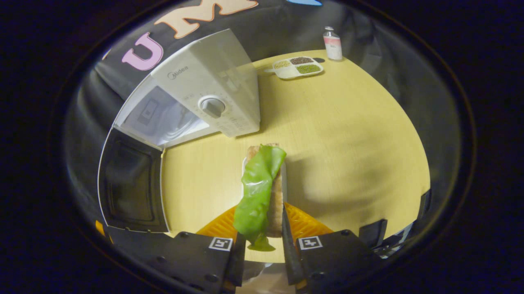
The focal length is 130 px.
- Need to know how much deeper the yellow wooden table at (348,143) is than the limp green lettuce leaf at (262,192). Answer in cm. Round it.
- About 11 centimeters.
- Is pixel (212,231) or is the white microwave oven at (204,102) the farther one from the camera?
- Farther: the white microwave oven at (204,102)
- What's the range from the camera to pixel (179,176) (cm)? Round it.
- Estimated at 34 centimeters.
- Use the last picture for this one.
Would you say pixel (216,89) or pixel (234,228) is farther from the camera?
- Pixel (216,89) is farther.
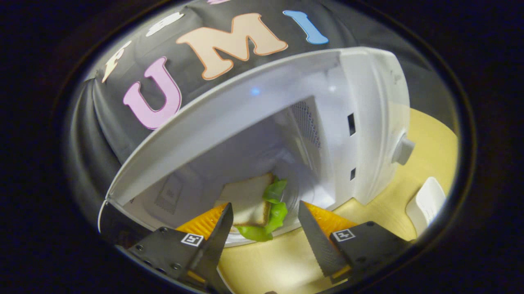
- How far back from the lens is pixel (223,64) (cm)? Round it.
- Close to 36 centimeters.
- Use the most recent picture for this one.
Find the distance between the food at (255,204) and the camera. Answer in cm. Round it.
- It's about 19 centimeters away.
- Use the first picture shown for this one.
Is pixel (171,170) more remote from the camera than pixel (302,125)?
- yes
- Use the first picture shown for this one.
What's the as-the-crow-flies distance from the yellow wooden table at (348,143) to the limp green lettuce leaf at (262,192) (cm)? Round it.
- roughly 21 centimeters
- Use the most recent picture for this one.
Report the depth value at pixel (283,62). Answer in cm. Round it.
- About 6 centimeters from the camera.
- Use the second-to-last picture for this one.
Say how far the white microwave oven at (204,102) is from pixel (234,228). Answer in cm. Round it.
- Just about 19 centimeters.
